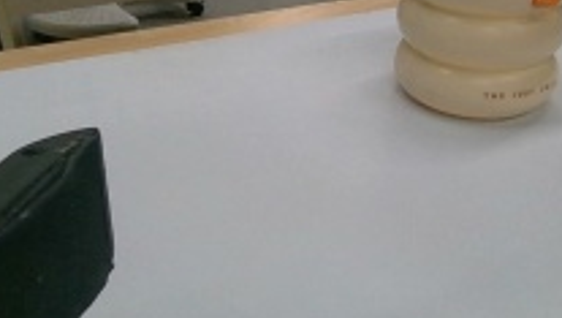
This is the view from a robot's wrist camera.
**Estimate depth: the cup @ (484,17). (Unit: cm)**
31.0

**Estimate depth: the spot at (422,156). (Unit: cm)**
31.5

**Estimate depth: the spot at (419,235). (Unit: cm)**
26.2

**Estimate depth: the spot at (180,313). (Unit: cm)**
22.9

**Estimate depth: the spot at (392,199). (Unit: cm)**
28.3

